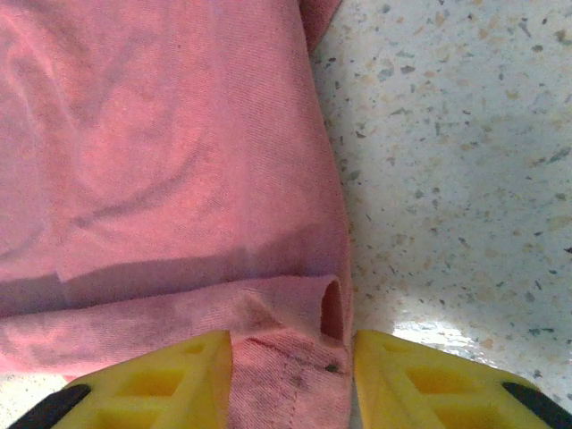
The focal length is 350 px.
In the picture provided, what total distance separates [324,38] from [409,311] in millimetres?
90

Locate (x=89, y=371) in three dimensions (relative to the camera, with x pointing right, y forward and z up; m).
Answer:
(-0.093, 0.163, -0.072)

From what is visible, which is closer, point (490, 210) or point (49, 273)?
point (490, 210)

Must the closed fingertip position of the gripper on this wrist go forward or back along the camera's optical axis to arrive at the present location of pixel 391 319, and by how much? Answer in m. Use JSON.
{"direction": "forward", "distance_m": 0.020}

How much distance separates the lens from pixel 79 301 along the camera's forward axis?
200mm

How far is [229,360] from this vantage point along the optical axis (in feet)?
0.299

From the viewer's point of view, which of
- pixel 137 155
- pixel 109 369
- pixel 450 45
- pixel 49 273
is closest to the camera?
pixel 109 369

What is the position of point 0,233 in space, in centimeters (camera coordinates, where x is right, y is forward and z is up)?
(-19.2, 23.1, -1.0)

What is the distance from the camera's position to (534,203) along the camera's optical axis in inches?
3.50

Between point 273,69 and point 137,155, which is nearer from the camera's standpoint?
point 273,69

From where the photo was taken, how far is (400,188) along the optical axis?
10.5cm

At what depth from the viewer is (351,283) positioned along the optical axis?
118 mm

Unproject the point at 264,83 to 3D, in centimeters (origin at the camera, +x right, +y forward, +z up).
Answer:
(-0.7, 10.6, 4.1)

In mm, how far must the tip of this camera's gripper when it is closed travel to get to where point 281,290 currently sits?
16

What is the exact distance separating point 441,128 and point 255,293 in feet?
0.234

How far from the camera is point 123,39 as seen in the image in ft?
0.500

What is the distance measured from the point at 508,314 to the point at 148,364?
9.3cm

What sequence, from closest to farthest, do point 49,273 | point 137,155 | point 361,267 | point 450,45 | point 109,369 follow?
point 109,369 < point 450,45 < point 361,267 < point 137,155 < point 49,273

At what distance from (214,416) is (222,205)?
77mm

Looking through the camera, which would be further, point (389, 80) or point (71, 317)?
point (71, 317)

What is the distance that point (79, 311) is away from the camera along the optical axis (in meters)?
0.169

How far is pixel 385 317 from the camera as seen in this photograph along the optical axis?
0.374 feet

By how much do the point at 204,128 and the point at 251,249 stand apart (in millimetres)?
53

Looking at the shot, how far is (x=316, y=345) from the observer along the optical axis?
0.333 ft

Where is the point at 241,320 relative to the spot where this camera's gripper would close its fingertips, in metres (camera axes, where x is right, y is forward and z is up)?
(-0.016, 0.018, 0.002)

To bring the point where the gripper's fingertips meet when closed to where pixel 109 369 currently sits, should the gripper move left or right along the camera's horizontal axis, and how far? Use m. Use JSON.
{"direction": "left", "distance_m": 0.038}

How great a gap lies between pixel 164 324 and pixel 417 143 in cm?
11.3
